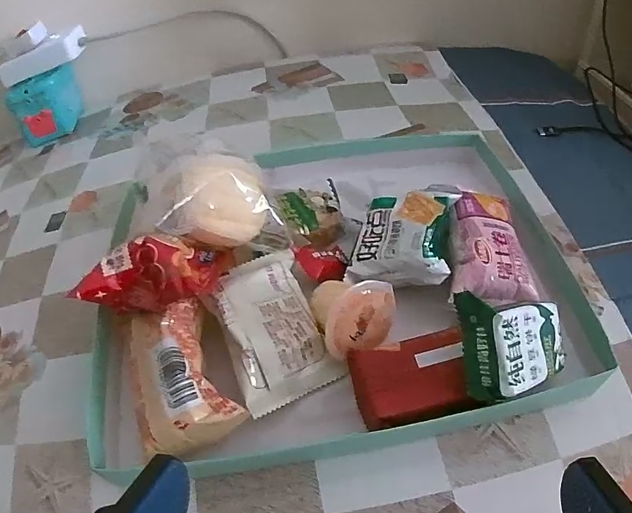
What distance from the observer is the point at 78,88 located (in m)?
0.516

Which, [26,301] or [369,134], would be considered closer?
[26,301]

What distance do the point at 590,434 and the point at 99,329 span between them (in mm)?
297

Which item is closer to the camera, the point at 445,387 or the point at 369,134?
the point at 445,387

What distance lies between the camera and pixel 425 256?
9.79 inches

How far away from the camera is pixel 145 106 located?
50.1 cm

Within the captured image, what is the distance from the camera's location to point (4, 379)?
0.263 meters

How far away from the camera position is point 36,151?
479 millimetres

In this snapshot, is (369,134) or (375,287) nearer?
(375,287)

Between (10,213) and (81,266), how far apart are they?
16.3cm

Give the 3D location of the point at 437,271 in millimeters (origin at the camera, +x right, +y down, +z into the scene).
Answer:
(68, 8, 248)

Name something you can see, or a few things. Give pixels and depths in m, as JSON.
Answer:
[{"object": "white packet", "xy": [275, 331], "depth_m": 0.237}, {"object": "teal tray", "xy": [342, 448], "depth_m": 0.204}, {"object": "pink pack", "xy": [492, 259], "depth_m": 0.248}, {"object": "bagged bun", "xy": [214, 201], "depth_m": 0.243}, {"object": "red box", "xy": [406, 384], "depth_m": 0.211}, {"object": "red bag", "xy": [144, 273], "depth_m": 0.215}]

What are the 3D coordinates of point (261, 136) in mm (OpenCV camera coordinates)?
(-53, -115, 420)

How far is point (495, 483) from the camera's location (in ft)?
0.640

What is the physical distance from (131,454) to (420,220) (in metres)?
0.218

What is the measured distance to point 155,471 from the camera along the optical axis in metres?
0.090

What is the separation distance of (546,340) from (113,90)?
57.8 centimetres

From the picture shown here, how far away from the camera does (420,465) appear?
20.7 cm
